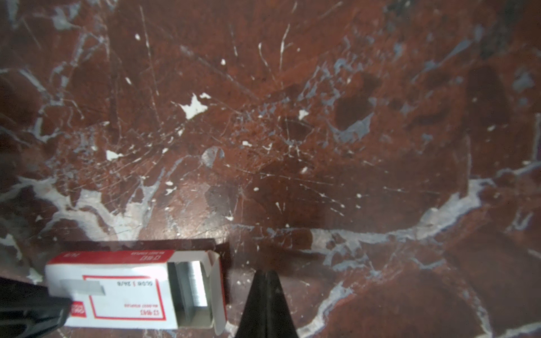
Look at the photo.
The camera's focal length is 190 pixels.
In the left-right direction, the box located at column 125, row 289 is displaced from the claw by 7.2 centimeters to the left.
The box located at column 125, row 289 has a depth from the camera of 10.1 centimeters.
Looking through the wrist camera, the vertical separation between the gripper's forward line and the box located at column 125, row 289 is 1.1 centimeters down.
